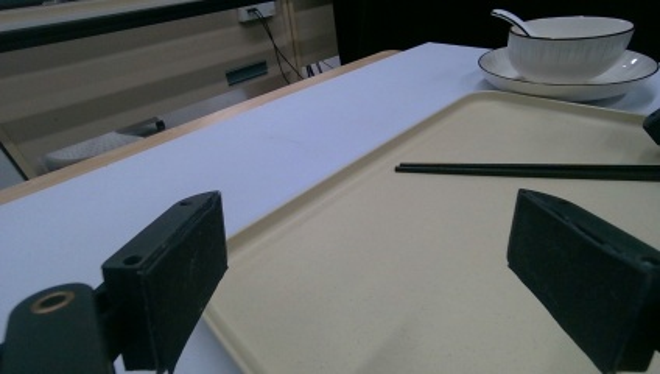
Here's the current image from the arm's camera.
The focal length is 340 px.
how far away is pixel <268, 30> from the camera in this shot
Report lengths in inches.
55.2 in.
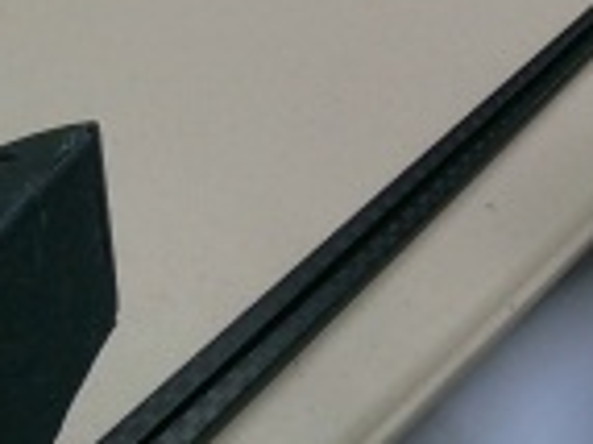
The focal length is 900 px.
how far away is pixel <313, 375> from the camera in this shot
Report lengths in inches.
6.3 in.
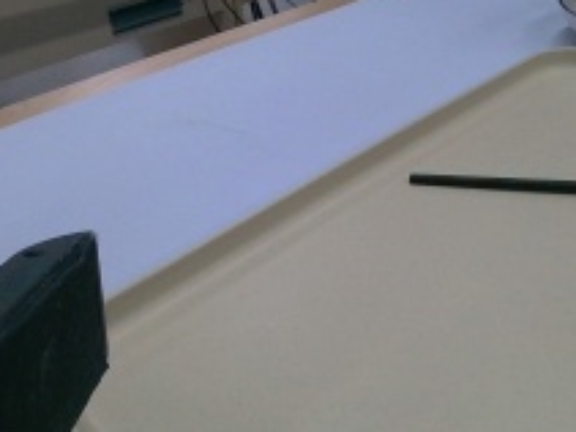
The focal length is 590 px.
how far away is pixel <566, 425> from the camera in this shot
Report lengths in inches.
6.9 in.
